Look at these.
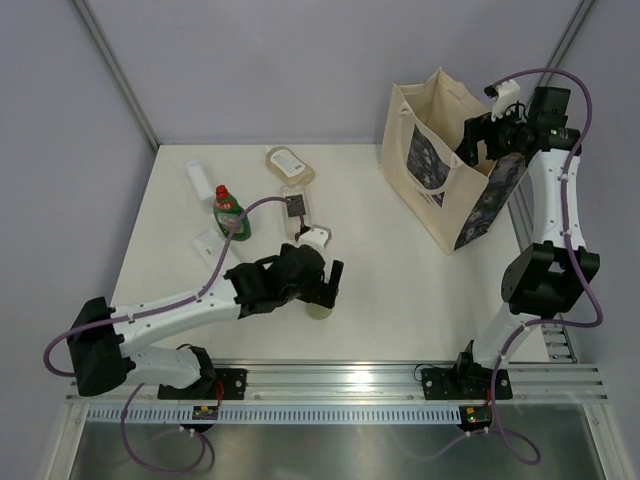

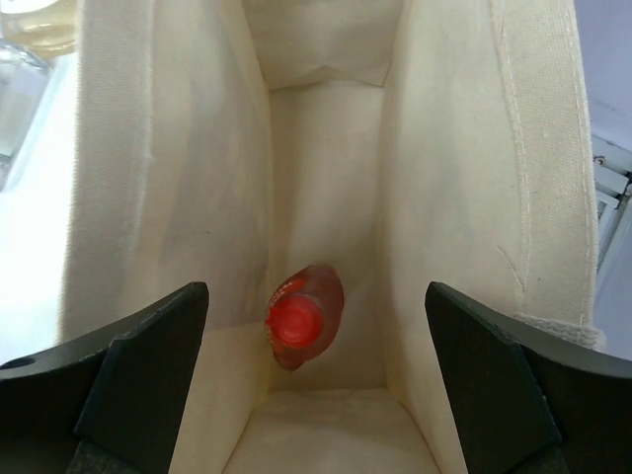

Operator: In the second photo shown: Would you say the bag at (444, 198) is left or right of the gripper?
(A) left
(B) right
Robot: B
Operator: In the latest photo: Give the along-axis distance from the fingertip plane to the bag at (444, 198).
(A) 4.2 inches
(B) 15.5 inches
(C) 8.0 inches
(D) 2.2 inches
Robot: D
